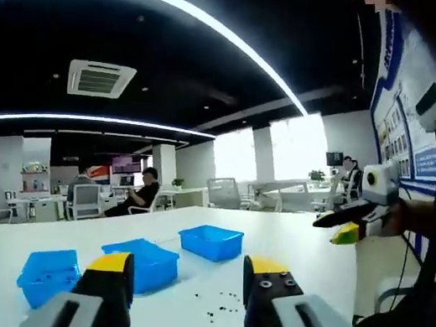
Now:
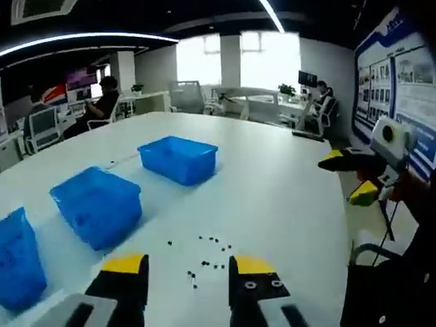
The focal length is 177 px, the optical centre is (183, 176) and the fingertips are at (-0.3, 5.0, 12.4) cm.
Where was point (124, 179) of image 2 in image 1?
[165, 250]
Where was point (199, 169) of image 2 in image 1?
[227, 250]
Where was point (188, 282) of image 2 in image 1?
[207, 320]
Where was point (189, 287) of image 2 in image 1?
[208, 323]
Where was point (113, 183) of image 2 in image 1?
[156, 252]
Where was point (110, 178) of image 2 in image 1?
[155, 247]
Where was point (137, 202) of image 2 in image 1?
[174, 265]
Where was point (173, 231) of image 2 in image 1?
[201, 289]
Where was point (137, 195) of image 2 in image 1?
[176, 260]
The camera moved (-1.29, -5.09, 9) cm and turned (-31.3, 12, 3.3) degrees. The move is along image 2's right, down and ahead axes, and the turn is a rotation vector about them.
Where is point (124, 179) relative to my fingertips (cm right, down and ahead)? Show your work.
Same point in image 1: (165, 250)
Lens distortion: too large to triangulate
Depth by eye ≈ 29.7 cm
Right of the camera ≈ -10.4 cm
Down from the camera ≈ 0.5 cm
Offset = (right, down, depth) - fingertips = (-10.4, 0.5, 29.7) - (-0.3, 5.0, 12.4) = (-10.1, -4.5, 17.3) cm
Would the fingertips close on that exact spot? no
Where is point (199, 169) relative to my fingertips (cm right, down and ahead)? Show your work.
Same point in image 1: (227, 250)
Lens distortion: too large to triangulate
Depth by eye ≈ 37.0 cm
Right of the camera = (x - centre x) * depth / focal length = (199 - 183) * 37.0 / 177 = 3.3 cm
Down from the camera = (y - centre y) * depth / focal length = (169 - 176) * 37.0 / 177 = -1.5 cm
Offset = (right, down, depth) - fingertips = (3.3, -1.5, 37.0) - (-0.3, 5.0, 12.4) = (3.6, -6.5, 24.6) cm
Would the fingertips close on that exact spot? no
